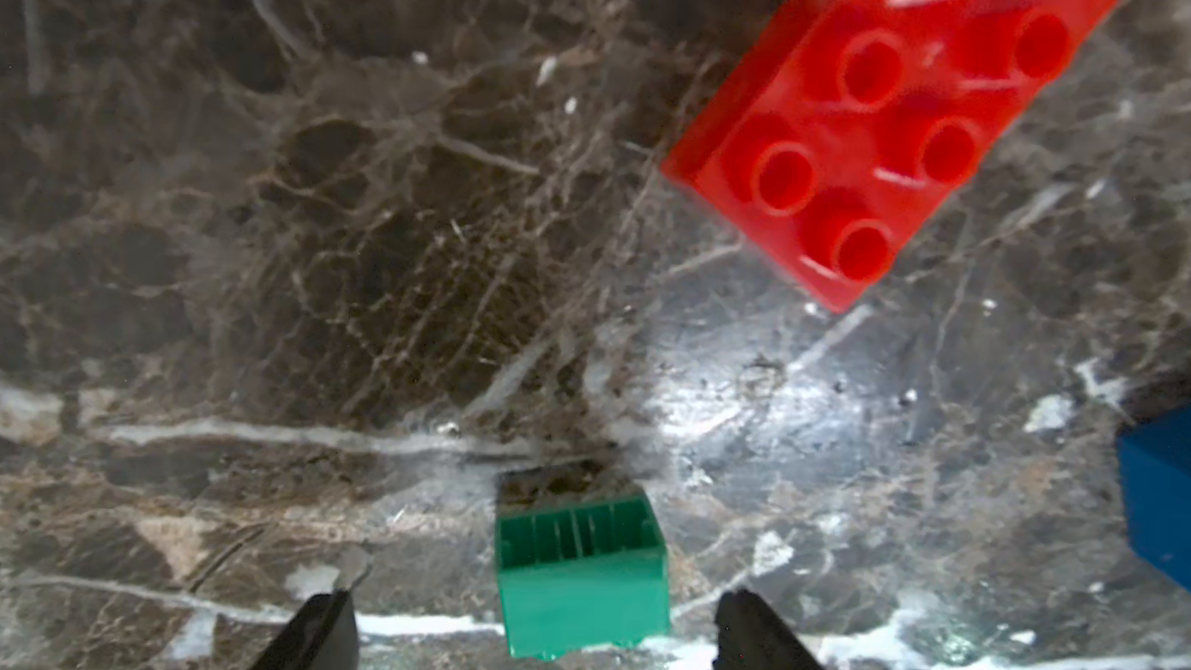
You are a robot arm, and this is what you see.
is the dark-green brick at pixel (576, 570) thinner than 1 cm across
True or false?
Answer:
false
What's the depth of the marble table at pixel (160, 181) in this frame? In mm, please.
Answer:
Its depth is about 95 mm.
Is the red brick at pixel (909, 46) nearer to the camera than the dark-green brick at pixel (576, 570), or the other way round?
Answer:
It's the red brick.
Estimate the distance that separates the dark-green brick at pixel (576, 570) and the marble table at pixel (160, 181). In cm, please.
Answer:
About 9.5 cm, straight-line.
